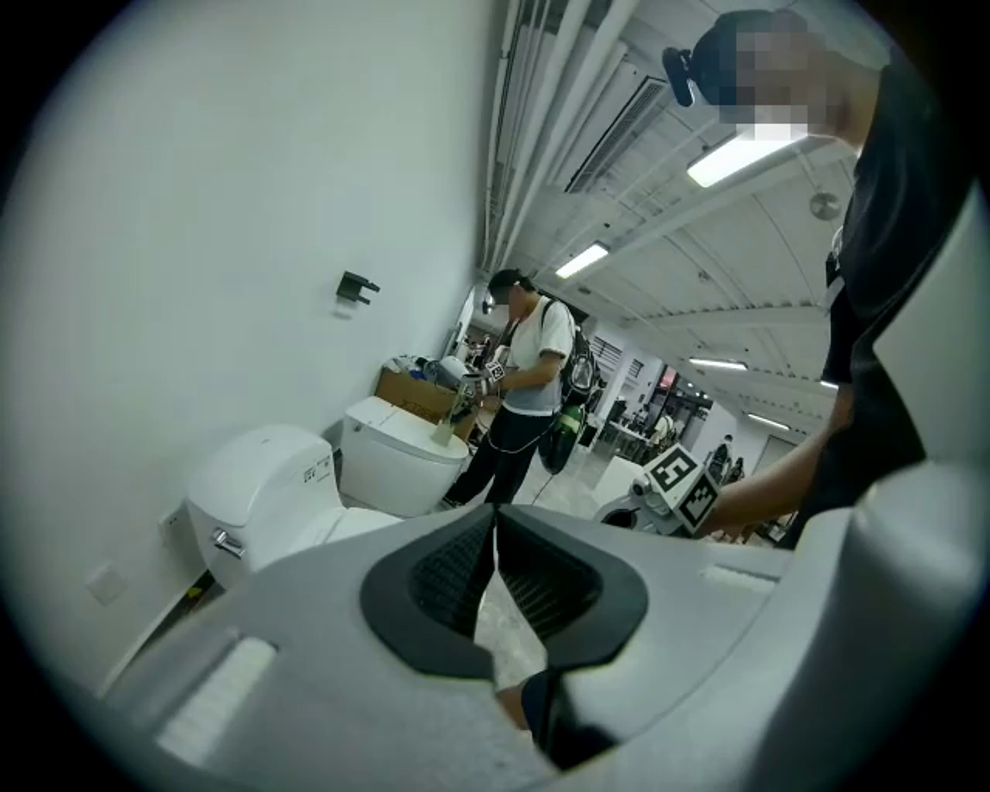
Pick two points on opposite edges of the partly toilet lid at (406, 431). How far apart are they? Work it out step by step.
Actual span ≈ 65.6 cm
Opposite edges: (352, 406), (463, 458)
Span in pixels = √((463 - 352)² + (458 - 406)²) = 123 px
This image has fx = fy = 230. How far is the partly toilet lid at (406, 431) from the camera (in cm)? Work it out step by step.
Distance = focal length · actual span / span in pixels = 230 · 65.6 / 123 = 122.7 cm
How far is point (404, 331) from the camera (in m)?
1.869
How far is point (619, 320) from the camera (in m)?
4.127
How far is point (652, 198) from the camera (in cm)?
147.0
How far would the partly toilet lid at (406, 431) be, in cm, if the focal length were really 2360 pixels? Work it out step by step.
Distance = focal length · actual span / span in pixels = 2360 · 65.6 / 123 = 1258.7 cm
